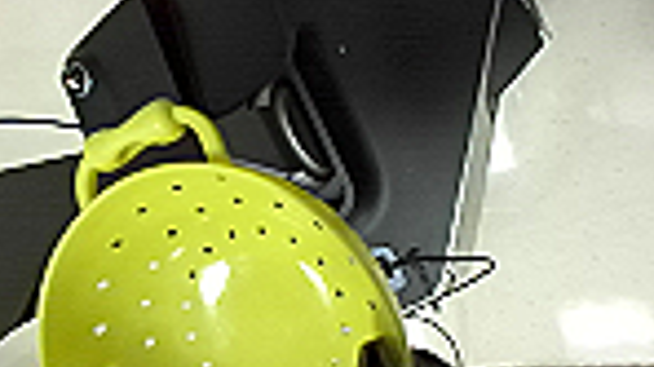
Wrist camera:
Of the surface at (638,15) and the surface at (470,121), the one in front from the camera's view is the surface at (470,121).
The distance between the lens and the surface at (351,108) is 44.1 cm.
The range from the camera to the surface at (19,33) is 105.7 cm.
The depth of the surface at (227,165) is 13.8 cm.
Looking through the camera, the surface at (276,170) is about 38.7 cm away.
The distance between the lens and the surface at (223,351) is 15.9 cm.
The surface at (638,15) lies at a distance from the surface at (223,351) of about 72.3 cm.
